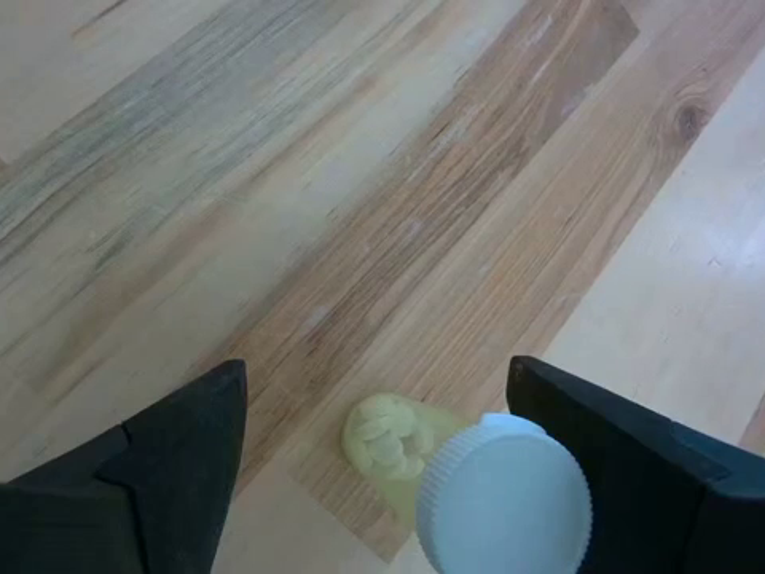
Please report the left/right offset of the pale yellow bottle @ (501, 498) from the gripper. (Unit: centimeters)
right 1.3
